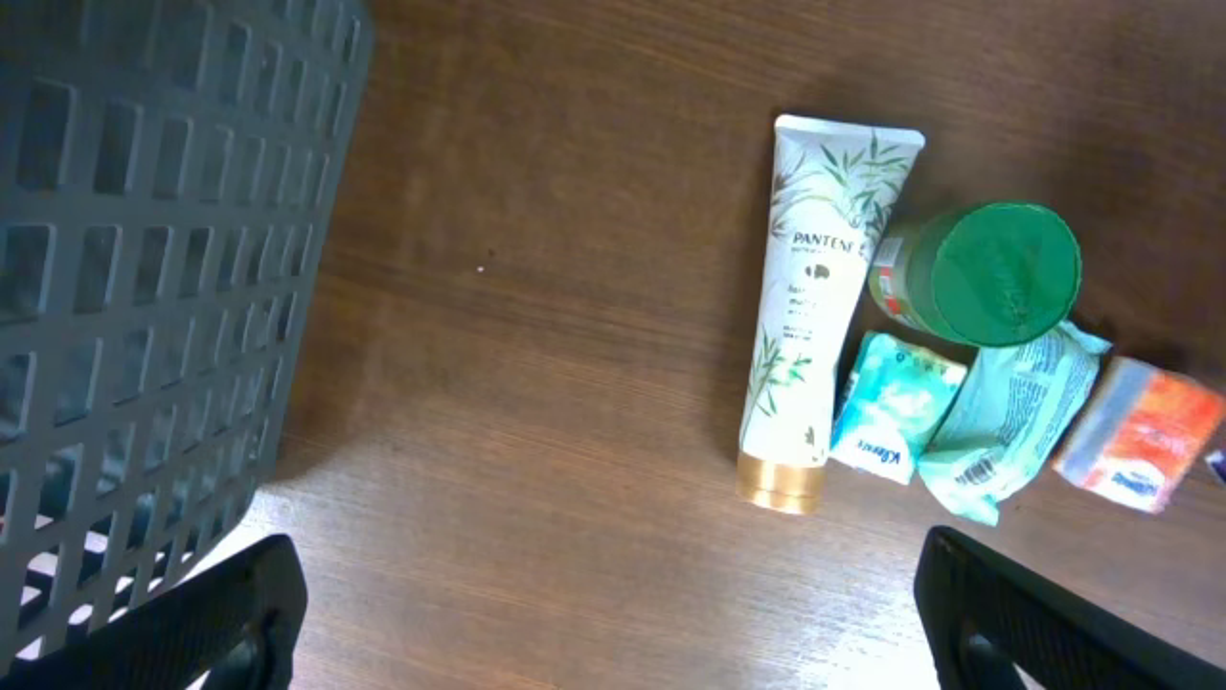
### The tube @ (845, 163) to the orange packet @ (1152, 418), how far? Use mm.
Approx. 200 millimetres.

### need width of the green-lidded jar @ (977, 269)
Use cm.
Approx. 6.0 centimetres.

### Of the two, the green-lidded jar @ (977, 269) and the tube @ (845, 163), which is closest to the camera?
The green-lidded jar.

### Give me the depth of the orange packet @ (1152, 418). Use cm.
Approx. 31.0 centimetres.

